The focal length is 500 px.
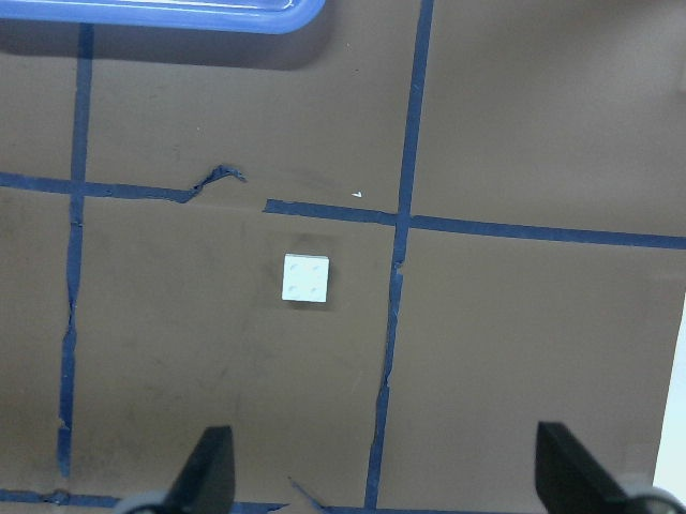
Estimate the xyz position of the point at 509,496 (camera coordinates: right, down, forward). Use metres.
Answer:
(0.133, 0.193, 0.401)

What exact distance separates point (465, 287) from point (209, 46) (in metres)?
0.26

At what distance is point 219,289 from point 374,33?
8.62 inches

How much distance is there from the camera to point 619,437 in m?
0.40

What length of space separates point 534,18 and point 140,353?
38.3 centimetres

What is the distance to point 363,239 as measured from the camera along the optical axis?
0.37m

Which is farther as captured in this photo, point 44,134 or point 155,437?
point 155,437

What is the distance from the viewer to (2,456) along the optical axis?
0.37 metres

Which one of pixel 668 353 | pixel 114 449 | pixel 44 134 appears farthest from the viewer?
pixel 668 353

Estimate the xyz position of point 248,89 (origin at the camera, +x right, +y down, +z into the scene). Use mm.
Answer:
(-70, -121, 358)

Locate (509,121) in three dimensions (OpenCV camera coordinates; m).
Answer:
(0.123, -0.102, 0.374)

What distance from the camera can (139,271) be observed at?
1.195 feet

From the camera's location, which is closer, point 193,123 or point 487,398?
point 193,123

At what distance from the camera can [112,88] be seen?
35.1 cm

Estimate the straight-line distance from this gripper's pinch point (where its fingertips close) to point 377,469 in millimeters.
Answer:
256

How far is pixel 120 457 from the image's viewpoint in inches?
14.79

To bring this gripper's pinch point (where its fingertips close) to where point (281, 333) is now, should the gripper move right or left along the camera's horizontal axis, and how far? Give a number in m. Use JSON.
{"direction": "left", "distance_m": 0.060}

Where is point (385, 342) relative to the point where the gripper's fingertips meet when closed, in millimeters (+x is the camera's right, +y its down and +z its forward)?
(19, 8, 222)

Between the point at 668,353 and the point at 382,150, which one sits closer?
the point at 382,150

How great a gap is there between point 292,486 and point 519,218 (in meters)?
0.27

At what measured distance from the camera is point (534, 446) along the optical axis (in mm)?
399

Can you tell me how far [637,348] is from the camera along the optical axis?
0.40 meters

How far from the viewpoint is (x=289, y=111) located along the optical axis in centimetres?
36.2

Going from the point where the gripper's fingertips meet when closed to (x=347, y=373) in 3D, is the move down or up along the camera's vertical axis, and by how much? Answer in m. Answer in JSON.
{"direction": "down", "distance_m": 0.032}

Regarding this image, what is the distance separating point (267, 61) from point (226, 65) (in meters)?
0.03

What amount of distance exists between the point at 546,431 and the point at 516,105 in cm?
29.3

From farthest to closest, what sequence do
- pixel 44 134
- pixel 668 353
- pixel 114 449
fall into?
pixel 668 353 → pixel 114 449 → pixel 44 134
